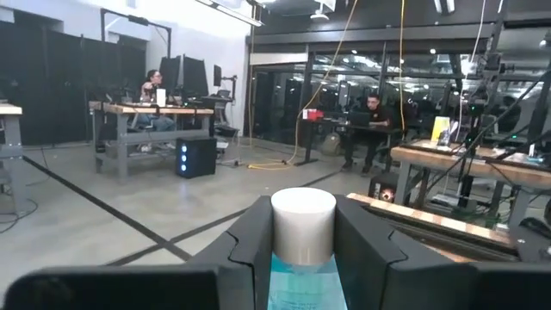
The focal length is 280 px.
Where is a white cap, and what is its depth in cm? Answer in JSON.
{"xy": [303, 205], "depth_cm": 9.0}
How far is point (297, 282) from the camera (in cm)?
9.0
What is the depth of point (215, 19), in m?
4.80
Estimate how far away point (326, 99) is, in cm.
470.2
